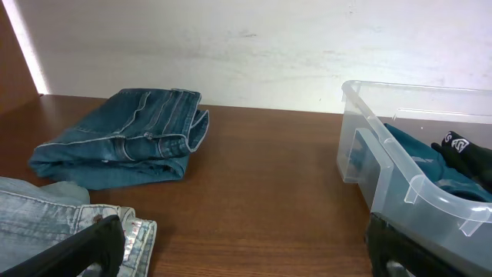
(1) Seen through the back of a slide of this image, which side holds the container at [444, 220], right or left?
Solution: Left.
(2) Suppose the lens faces north horizontally: is the blue garment at [127, 147] more to the east or west of the image centre?
Solution: West.
(3) Swinging the camera right or left: which one points it more away from the black garment at [467, 157]?
Solution: Left.
(4) Would a gripper nudging the blue garment at [127, 147] straight to the image's closest side edge push it left or right?
Solution: Left.
